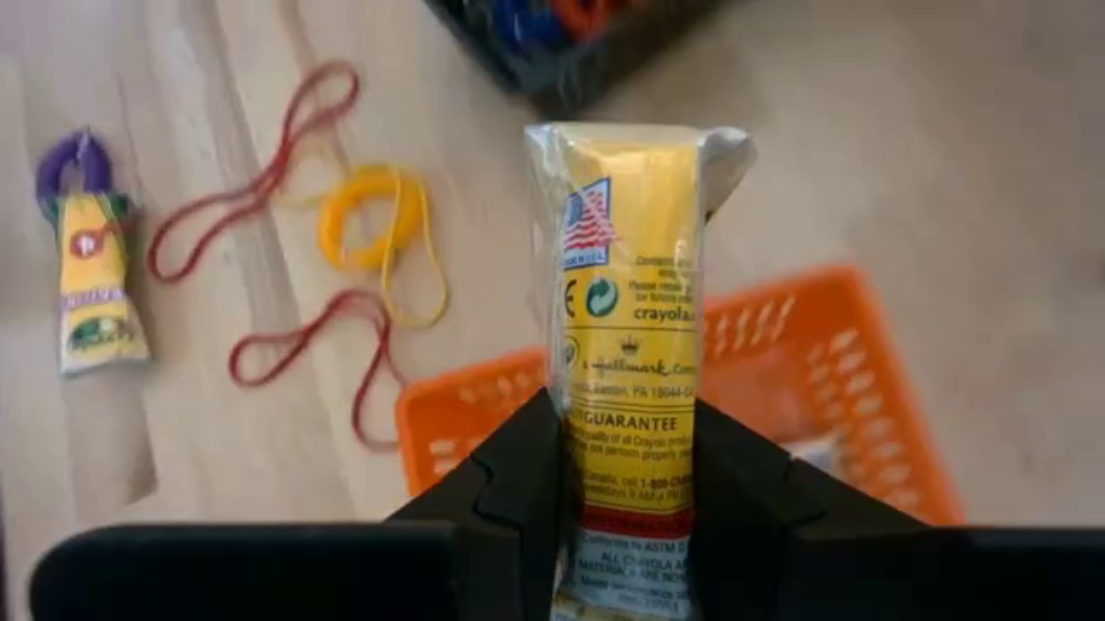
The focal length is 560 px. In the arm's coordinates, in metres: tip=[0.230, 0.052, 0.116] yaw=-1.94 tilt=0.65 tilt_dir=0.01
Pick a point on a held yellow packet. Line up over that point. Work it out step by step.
Held yellow packet: at (631, 328)
Where the gripper would land: (609, 408)
Gap right in the picture ~ 0.009 m
Gap up in the picture ~ 0.009 m
Picture right, in the arm's axes = (cos(yaw), sin(yaw)) = (cos(-1.94), sin(-1.94)) = (-0.361, -0.933)
Picture up, in the arm's axes = (-sin(yaw), cos(yaw)) = (0.933, -0.361)
Move = gap right * picture right + gap up * picture up = 0.009 * (-0.361, -0.933) + 0.009 * (0.933, -0.361) = (0.005, -0.012) m
Target = tip + move = (0.230, 0.052) + (0.005, -0.012) = (0.235, 0.040) m
Length of the move = sqrt(0.005**2 + (-0.012)**2) = 0.013 m
Lined up already (within 0.02 m)? 0.013 < 0.02, so yes
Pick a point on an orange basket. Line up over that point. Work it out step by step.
Orange basket: at (846, 370)
Where the gripper would land: (609, 408)
Gap right in the picture ~ 0.063 m
Gap up in the picture ~ 0.018 m
Picture right, in the arm's axes = (cos(yaw), sin(yaw)) = (cos(-1.94), sin(-1.94)) = (-0.361, -0.933)
Picture up, in the arm's axes = (-sin(yaw), cos(yaw)) = (0.933, -0.361)
Move = gap right * picture right + gap up * picture up = 0.063 * (-0.361, -0.933) + 0.018 * (0.933, -0.361) = (-0.006, -0.065) m
Target = tip + move = (0.230, 0.052) + (-0.006, -0.065) = (0.224, -0.013) m
Length of the move = sqrt((-0.006)**2 + (-0.065)**2) = 0.065 m
Lined up already (within 0.02 m)? 0.065 >= 0.02, so no
